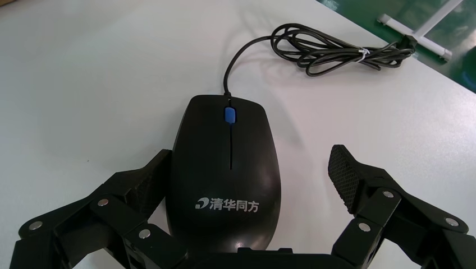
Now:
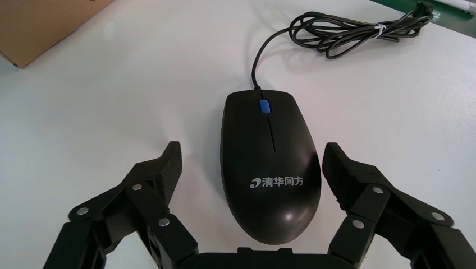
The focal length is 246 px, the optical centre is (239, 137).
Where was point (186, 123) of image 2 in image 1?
[139, 122]
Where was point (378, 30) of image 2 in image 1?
[361, 54]
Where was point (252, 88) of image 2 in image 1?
[222, 93]
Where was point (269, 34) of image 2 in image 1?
[249, 39]
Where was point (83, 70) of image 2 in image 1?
[28, 43]
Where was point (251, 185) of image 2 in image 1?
[197, 206]
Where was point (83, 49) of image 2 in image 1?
[33, 19]
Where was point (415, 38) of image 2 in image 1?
[396, 69]
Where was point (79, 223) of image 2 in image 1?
on the gripper
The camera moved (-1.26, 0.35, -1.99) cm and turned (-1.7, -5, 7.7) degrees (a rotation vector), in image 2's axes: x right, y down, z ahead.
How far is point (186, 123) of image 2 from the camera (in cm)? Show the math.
In image 1: (139, 122)
Lens distortion: small
Corrected for the turn = (139, 122) rotated by (1.7, 5, -7.7) degrees = (161, 127)
Disparity in x = 161 − 186 = -25 px
Pixels from centre = 161 − 239 = -78 px
Depth = (focal length × move right − pixels from centre × move ahead) / disparity = (246 × (-1.26) − (-78) × (-1.99)) / (-25) = (-309.96 − 155.22) / (-25) = -465.18 / (-25) = 18.6 cm
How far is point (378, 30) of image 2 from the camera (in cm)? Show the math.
In image 1: (361, 54)
Lens distortion: small
Corrected for the turn = (361, 54) rotated by (1.7, 5, -7.7) degrees = (377, 24)
Disparity in y = 24 − 30 = -6 px, too small to triangulate
Depth ≈ 22.2 cm
